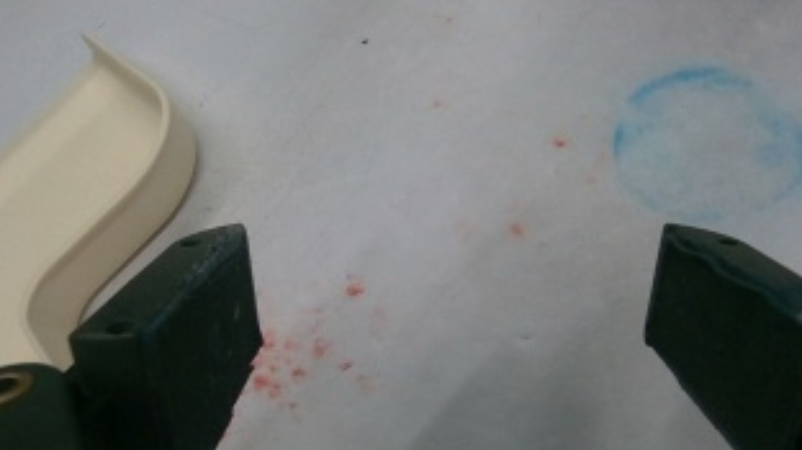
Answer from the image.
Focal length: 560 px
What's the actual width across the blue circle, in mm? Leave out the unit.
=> 47
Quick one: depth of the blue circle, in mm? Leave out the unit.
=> 140
